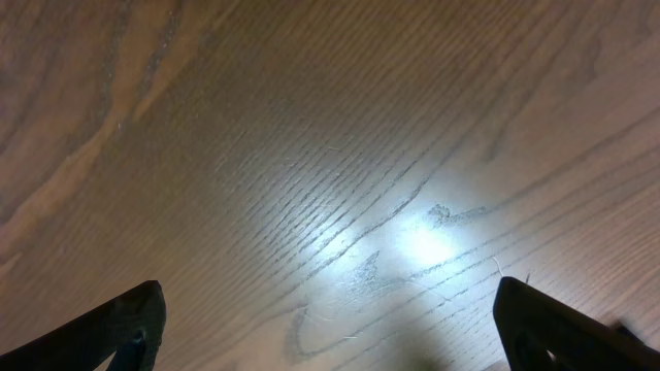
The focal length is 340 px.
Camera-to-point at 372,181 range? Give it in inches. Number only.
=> 9.0
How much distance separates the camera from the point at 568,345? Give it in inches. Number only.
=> 2.6
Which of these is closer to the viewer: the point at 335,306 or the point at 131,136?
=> point at 131,136
